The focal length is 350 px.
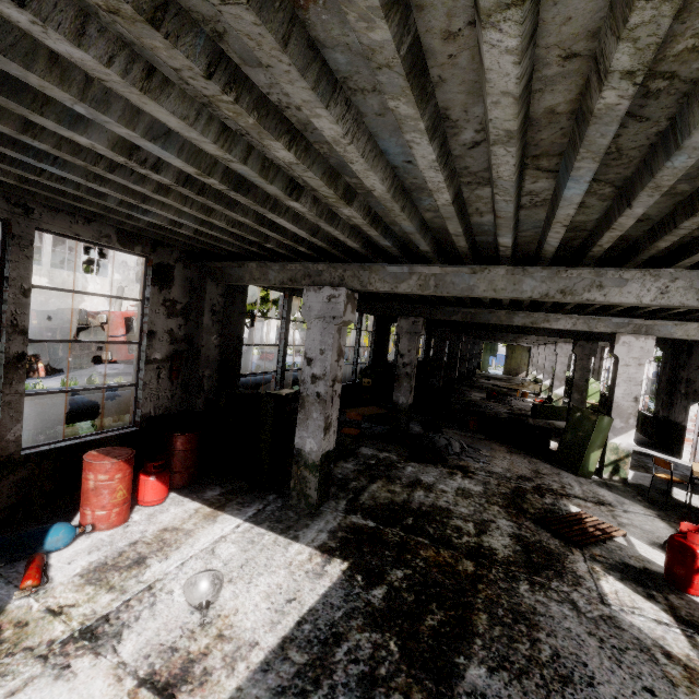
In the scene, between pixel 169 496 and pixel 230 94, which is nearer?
pixel 230 94

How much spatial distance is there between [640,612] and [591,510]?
10.4 ft

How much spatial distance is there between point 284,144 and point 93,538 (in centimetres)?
558

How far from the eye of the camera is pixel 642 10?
51.5 inches

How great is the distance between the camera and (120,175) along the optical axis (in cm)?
355

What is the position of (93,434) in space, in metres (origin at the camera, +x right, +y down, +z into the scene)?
(-4.29, 1.42, 5.85)

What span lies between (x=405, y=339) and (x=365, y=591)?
26.7 feet

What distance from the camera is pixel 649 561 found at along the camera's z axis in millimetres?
5699

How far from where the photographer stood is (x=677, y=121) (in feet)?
6.74

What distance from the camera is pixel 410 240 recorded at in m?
5.29

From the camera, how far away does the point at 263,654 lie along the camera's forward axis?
3391mm

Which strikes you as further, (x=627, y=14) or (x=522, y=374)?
(x=522, y=374)

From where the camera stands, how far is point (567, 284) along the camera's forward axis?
4.63 metres

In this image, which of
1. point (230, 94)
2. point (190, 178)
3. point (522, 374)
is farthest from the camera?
point (522, 374)

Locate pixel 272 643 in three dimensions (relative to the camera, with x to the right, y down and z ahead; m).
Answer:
(-0.77, 2.96, 3.52)

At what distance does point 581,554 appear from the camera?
5.71 meters

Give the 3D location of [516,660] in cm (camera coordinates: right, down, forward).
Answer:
(173, 322, 363)

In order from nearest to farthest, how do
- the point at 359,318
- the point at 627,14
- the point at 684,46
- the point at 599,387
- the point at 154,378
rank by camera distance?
the point at 627,14, the point at 684,46, the point at 154,378, the point at 359,318, the point at 599,387

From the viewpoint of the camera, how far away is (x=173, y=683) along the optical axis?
3041 mm

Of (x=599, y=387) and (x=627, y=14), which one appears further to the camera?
(x=599, y=387)

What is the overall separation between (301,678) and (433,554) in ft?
8.82

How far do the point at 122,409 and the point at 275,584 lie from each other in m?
6.12

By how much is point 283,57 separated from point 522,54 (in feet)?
3.68
